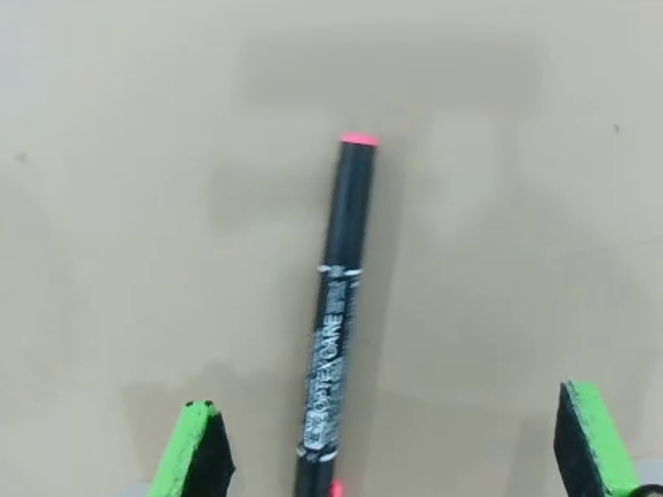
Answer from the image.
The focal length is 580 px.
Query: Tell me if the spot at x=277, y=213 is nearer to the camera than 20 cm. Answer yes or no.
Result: yes
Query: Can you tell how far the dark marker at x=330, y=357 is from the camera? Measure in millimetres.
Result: 145 mm
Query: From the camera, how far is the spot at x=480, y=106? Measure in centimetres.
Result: 14.4 cm
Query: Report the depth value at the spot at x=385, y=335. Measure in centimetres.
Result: 15.5 cm
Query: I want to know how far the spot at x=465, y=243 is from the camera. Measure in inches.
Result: 5.9 in
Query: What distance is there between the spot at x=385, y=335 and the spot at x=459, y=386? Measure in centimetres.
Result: 2.6 cm
